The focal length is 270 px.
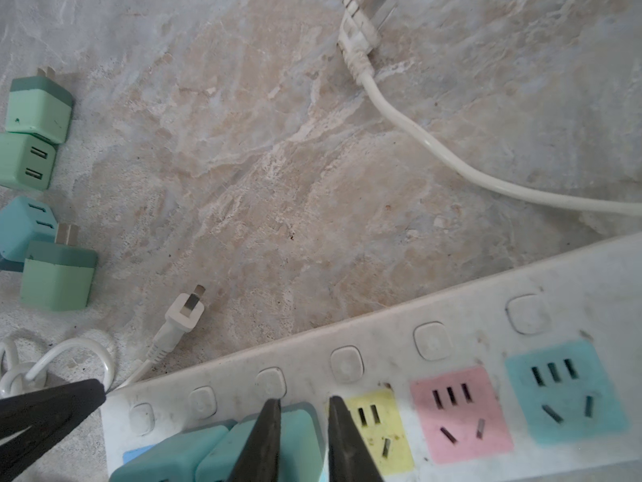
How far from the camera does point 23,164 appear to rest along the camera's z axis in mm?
217

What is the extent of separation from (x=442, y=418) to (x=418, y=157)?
14.1 centimetres

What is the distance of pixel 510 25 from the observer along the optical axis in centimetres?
19.4

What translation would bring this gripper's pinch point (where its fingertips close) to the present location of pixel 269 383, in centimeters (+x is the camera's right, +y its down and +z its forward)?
(-2.2, 1.7, 5.0)

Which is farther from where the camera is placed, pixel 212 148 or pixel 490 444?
pixel 212 148

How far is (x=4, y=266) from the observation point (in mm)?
199

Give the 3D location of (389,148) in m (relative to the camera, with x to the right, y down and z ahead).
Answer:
(0.045, -0.057, 0.190)

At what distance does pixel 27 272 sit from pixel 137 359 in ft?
0.35

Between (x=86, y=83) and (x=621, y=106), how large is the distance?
0.41 metres

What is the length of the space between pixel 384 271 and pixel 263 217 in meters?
0.09

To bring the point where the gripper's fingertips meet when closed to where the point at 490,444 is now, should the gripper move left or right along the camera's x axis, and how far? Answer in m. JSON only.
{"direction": "right", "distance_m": 0.082}

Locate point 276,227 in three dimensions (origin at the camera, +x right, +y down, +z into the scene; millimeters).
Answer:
(-33, -9, 193)

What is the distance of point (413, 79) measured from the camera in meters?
0.20

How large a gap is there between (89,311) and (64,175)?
4.97 inches

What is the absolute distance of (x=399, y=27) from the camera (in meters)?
0.21

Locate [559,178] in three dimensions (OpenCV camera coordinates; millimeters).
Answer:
(138, -33, 170)

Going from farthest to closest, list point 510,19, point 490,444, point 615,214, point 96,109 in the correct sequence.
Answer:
point 96,109 → point 510,19 → point 615,214 → point 490,444

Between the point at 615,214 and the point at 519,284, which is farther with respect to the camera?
the point at 615,214

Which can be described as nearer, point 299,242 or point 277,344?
point 277,344

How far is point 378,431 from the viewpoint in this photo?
0.13 meters

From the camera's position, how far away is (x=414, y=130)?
0.561 ft

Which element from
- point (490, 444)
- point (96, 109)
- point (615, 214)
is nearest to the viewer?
point (490, 444)

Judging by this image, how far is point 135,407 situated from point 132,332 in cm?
6.0

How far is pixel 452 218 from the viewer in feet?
0.57

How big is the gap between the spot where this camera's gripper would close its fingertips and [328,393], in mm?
49

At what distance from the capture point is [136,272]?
0.676 feet

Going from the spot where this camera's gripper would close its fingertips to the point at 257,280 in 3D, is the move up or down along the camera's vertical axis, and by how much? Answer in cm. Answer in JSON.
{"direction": "up", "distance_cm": 2.9}
